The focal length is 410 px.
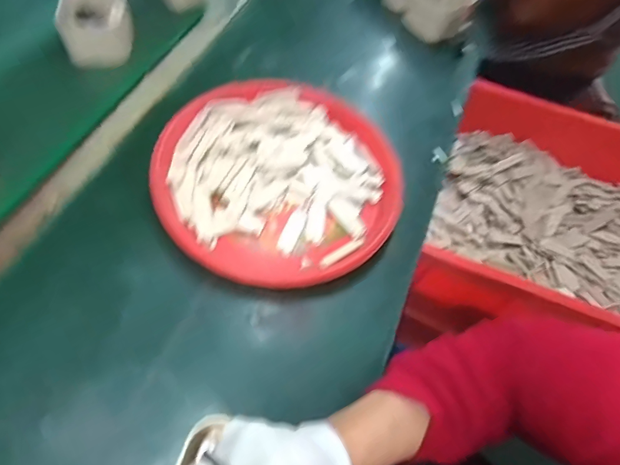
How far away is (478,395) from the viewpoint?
1.037 ft

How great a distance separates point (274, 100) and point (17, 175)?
0.39 metres

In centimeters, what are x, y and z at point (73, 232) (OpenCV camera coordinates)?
(-26.4, 0.0, 43.6)

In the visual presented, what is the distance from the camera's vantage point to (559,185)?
2.697 feet

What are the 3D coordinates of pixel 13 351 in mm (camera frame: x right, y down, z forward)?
(-281, 113, 365)

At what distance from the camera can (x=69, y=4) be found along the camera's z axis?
0.54m

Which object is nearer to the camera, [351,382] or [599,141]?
[351,382]

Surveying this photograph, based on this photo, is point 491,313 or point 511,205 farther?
point 511,205

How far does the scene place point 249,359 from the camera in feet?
1.34

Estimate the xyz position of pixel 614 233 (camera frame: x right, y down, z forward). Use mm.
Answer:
(569, 2, 806)

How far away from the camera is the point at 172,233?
42.6 centimetres

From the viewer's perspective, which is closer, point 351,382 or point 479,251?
point 351,382

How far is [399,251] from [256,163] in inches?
7.95

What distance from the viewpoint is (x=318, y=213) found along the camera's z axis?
0.48m

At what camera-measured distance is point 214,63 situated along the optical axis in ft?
1.93

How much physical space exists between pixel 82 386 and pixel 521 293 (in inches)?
21.29

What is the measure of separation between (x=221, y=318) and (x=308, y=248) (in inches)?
4.92

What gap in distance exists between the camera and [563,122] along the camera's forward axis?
78.9 cm

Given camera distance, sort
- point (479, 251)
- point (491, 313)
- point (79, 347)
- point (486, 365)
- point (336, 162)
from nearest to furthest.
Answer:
point (486, 365), point (79, 347), point (336, 162), point (491, 313), point (479, 251)

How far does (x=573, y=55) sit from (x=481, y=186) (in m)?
0.36

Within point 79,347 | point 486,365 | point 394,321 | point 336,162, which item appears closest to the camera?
point 486,365

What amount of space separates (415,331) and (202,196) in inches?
24.37

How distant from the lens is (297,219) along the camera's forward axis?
48.1 cm
